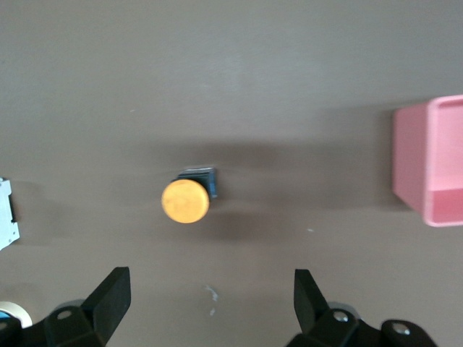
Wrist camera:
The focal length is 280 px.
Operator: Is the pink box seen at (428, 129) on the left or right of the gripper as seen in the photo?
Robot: Right for the pink box seen at (428, 129).
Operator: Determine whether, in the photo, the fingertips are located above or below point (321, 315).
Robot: In the photo, the fingertips are above point (321, 315).
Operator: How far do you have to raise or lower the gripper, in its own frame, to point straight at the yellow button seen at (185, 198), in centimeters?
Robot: For the arm to point straight at the yellow button seen at (185, 198), its up/down shift in the gripper's own frame is 3.0 centimeters up.
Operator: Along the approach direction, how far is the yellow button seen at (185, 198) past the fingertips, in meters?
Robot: 0.080 meters or so.
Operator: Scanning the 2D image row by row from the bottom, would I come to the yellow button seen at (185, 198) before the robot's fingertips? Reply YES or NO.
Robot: NO.
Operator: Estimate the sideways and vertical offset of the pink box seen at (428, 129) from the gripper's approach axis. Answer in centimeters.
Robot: Aligning the claw with the pink box seen at (428, 129) in the gripper's own frame takes 17.1 centimeters to the right and 8.9 centimeters up.
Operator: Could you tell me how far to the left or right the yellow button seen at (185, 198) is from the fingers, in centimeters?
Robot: Roughly 2.9 centimeters to the left for the yellow button seen at (185, 198).
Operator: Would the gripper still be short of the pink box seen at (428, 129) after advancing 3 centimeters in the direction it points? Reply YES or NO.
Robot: YES
